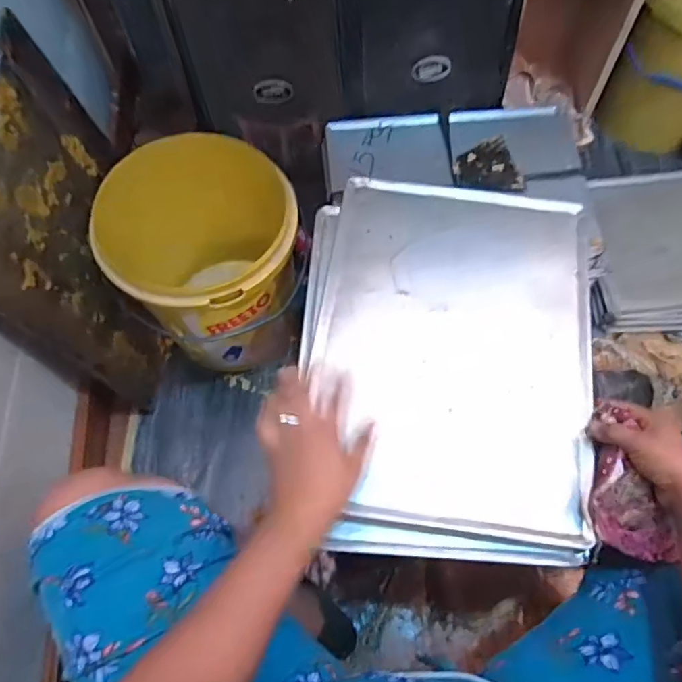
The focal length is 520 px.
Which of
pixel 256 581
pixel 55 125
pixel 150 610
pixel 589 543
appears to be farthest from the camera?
pixel 55 125

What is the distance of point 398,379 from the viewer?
2.017 ft

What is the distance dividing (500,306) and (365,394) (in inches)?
7.89

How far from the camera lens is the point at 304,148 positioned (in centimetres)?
107.3

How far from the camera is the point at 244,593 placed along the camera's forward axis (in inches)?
14.95

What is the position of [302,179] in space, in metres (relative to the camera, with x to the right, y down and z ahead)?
(-0.076, -0.331, 1.121)

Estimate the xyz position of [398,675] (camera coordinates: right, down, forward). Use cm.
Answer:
(4.6, 26.5, 38.3)

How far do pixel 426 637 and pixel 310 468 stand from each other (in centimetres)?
51.0

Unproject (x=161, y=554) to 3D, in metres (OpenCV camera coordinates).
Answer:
(-0.168, 0.202, 0.479)

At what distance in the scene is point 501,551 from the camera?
521 mm

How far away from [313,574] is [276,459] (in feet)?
1.484

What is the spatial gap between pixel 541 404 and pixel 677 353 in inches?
21.87

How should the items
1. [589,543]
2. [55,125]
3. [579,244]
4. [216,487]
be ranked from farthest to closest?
[216,487]
[55,125]
[579,244]
[589,543]

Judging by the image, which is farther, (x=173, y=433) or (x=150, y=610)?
(x=173, y=433)

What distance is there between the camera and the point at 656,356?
93.1 cm

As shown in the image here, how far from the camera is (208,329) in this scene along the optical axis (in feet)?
2.666

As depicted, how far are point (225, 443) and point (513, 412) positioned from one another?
53.3 centimetres

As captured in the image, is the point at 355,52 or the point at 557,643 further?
the point at 355,52

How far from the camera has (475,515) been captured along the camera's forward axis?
0.545 m

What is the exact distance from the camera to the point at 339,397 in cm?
48.8

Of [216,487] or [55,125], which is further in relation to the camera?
[216,487]

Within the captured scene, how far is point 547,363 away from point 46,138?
2.396ft

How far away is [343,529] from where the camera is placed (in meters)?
0.532
